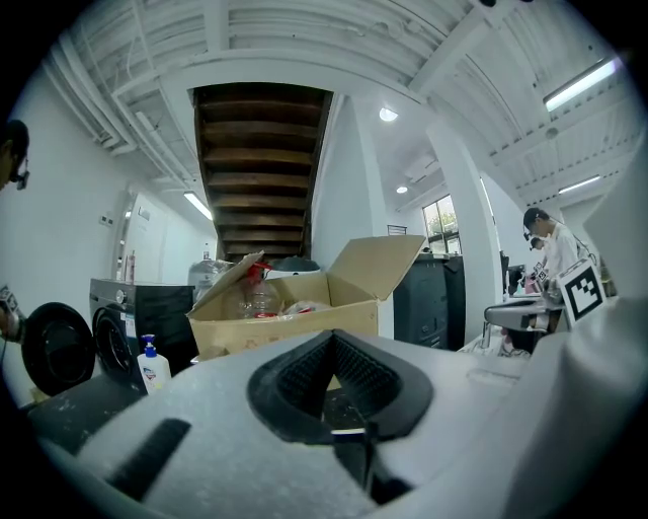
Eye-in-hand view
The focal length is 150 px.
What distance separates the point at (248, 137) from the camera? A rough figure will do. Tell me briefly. In this image, the depth of the point at (248, 137) is roughly 115 cm.
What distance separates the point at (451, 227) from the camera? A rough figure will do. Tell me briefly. In this image, the depth of the point at (451, 227) is roughly 487 cm.
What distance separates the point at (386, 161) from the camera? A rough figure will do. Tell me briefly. In this image, the depth of the point at (386, 161) is roughly 436 cm.
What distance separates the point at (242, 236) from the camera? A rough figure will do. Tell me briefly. In this image, the depth of the point at (242, 236) is roughly 197 cm.
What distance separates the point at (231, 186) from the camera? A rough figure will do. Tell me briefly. In this image, the depth of the point at (231, 186) is roughly 143 cm.
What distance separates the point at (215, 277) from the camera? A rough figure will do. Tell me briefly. In this image, the depth of the point at (215, 277) is roughly 126 cm.
